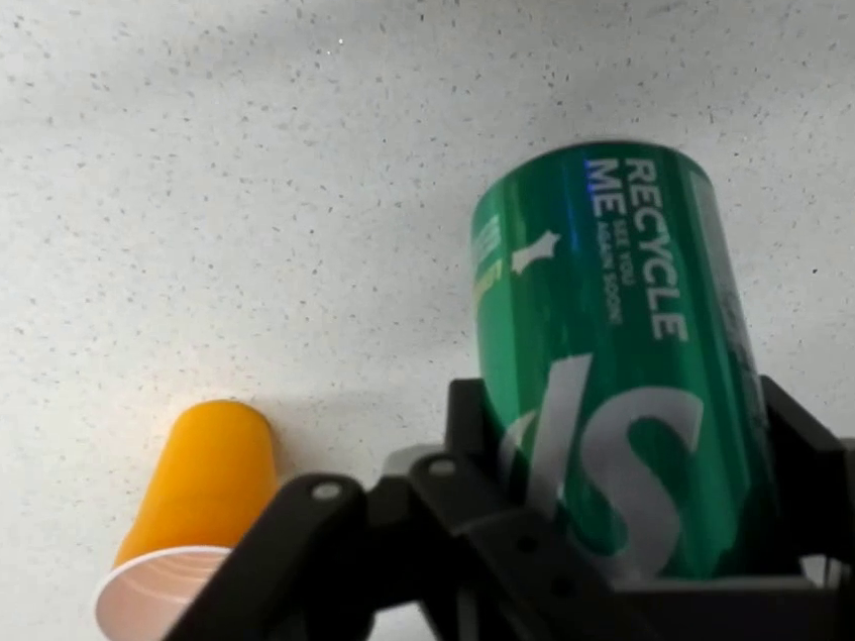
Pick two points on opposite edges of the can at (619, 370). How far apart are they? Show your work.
Real size ≈ 5.2 cm
Endpoints: (487, 400), (749, 341)
Size in the image = sqrt((749 - 487)^2 + (400 - 341)^2) = 269 px
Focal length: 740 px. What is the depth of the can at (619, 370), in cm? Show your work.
Depth = focal length * real size / size in the image = 740 * 5.2 / 269 = 14.3 cm
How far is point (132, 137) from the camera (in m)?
0.330
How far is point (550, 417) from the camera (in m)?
0.131
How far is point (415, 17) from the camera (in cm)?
32.1
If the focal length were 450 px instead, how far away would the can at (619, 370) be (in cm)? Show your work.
Depth = focal length * real size / size in the image = 450 * 5.2 / 269 = 8.7 cm
